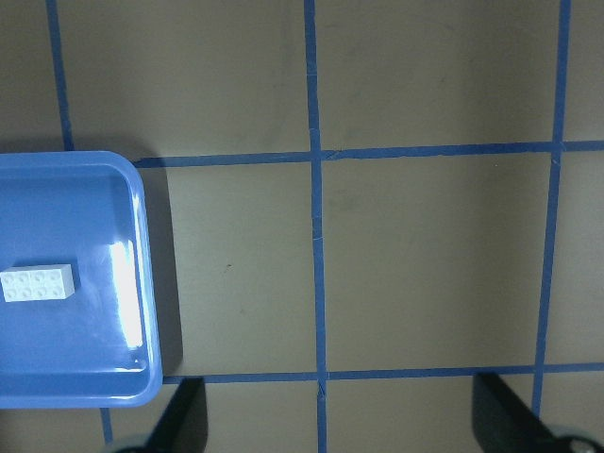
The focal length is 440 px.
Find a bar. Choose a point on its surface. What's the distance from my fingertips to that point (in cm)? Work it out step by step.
Where the fingertips would meet: pixel (336, 384), depth ≈ 16.0 cm
Bar: pixel (35, 283), depth ≈ 44.3 cm
Ahead = object depth − fingertip depth = 44.3 − 16.0 = 28.3 cm
Right of the fingertips ≈ -28.4 cm
Down from the fingertips ≈ 0.0 cm
Total distance = √(ahead² + right² + down²) = √(28.3² + (-28.4)² + 0.0²) = 40.1 cm
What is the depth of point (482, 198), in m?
0.44
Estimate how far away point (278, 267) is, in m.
0.46
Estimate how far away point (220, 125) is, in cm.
43.1
